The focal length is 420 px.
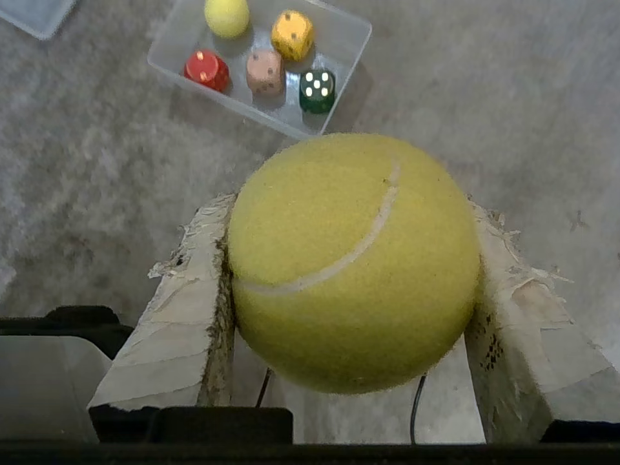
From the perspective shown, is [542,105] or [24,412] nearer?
[24,412]

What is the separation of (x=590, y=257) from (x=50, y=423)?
69.9 centimetres

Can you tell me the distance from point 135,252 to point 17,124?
283 millimetres

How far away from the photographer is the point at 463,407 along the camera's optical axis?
591 millimetres

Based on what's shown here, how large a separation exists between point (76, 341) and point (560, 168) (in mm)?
660

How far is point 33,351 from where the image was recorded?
1.182 ft

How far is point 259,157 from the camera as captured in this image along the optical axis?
0.63 metres

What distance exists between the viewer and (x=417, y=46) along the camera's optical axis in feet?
2.09

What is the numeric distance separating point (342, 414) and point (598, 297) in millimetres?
412

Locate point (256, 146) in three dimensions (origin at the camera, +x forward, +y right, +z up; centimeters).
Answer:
(63.3, -8.3, 13.1)

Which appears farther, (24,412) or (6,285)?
(6,285)

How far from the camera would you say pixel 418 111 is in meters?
0.63

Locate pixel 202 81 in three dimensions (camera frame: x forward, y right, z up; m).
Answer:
(0.592, -0.155, 0.217)

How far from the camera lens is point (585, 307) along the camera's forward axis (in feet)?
1.97

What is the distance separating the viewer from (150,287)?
2.036 ft

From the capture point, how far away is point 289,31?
1.935 feet

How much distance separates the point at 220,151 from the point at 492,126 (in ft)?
1.36

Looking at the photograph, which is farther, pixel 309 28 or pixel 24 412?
pixel 309 28

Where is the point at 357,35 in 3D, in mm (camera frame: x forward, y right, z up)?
(582, 66, 277)

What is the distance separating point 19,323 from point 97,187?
0.30 m

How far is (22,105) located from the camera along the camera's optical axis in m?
0.65
